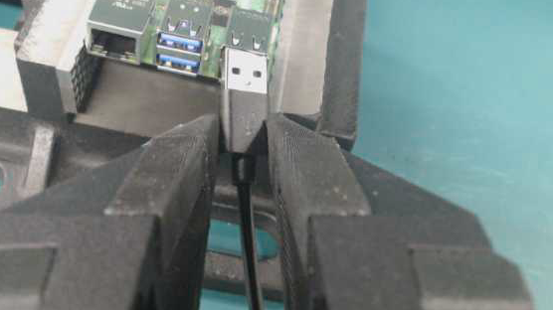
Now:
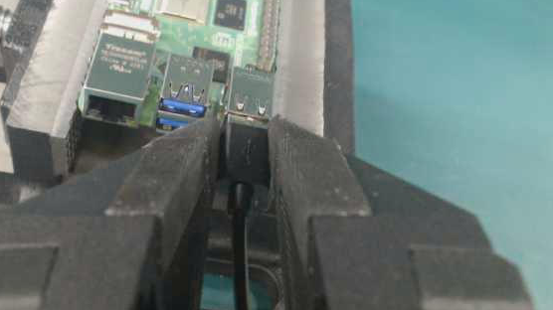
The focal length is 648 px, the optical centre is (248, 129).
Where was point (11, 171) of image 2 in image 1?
[25, 110]
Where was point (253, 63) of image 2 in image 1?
[259, 10]
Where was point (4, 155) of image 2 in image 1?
[18, 94]
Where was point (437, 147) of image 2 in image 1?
[459, 111]
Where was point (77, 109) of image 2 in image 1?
[83, 46]
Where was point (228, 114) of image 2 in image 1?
[224, 49]
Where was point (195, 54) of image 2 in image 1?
[202, 1]
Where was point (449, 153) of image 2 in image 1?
[471, 117]
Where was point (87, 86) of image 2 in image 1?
[89, 20]
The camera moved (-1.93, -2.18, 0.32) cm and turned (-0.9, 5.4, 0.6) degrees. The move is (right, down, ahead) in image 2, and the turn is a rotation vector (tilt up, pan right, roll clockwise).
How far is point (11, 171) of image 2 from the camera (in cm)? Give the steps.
Match in image 1: (25, 110)
Lens distortion: small
Corrected for the turn = (25, 110) rotated by (0.9, -5.4, -0.6) degrees = (-46, 102)
Parallax in y = 102 − 171 = -69 px
Pixels from centre = 102 − 129 = -27 px
Depth = (focal length × move down − pixels from centre × move ahead) / parallax = (648 × (-2.18) − (-27) × 0.32) / (-69) = (-1412.64 − (-8.64)) / (-69) = -1404 / (-69) = 20.3 cm
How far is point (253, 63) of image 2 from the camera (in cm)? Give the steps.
Match in image 1: (259, 10)
Lens distortion: small
Corrected for the turn = (259, 10) rotated by (0.9, -5.4, -0.6) degrees = (196, -1)
Parallax in y = -1 − 63 = -64 px
Pixels from centre = -1 − 129 = -130 px
Depth = (focal length × move down − pixels from centre × move ahead) / parallax = (648 × (-2.18) − (-130) × 0.32) / (-64) = (-1412.64 − (-41.6)) / (-64) = -1371.04 / (-64) = 21.4 cm
